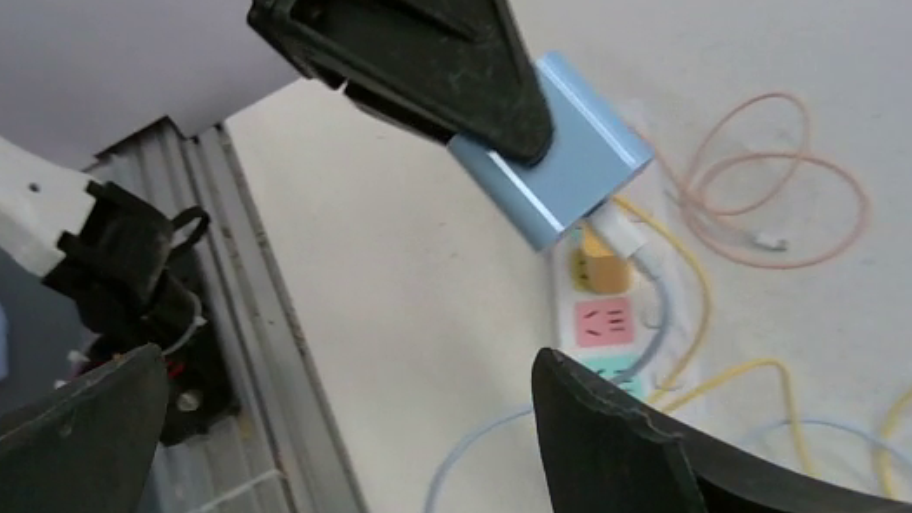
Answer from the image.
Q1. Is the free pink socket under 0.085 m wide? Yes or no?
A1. Yes

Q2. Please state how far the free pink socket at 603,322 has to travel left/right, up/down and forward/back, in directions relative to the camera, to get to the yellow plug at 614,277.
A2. Right by 0.005 m, up by 0.028 m, back by 0.003 m

